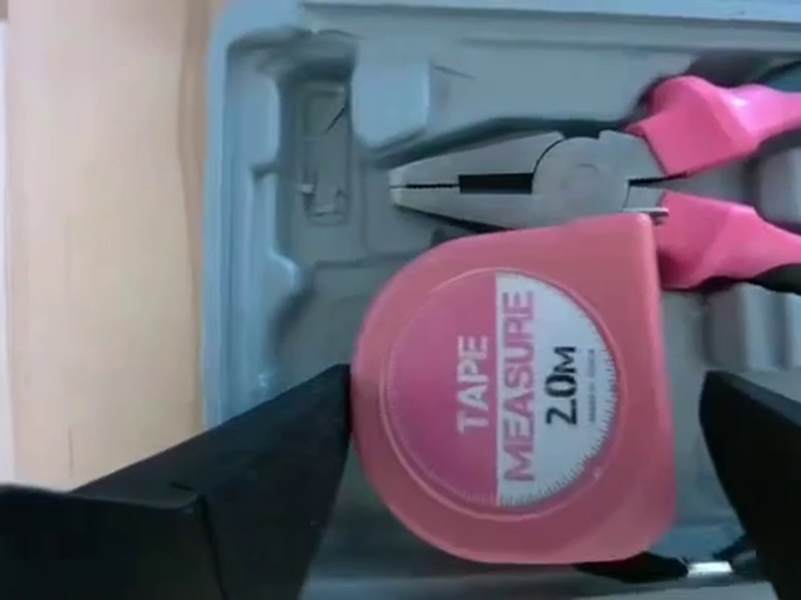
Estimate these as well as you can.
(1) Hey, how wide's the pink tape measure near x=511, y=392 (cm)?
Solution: 5.6
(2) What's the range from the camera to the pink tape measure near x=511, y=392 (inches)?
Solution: 3.7
